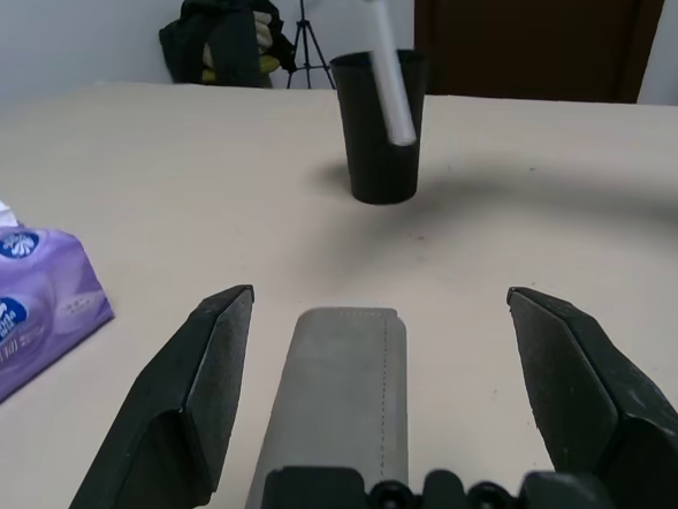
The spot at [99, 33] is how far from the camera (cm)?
138.6
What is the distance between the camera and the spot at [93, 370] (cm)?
24.9
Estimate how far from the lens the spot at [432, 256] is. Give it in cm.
31.6
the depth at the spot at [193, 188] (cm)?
45.3
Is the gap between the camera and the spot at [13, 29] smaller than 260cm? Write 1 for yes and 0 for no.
1
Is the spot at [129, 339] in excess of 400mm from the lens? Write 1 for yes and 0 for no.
0
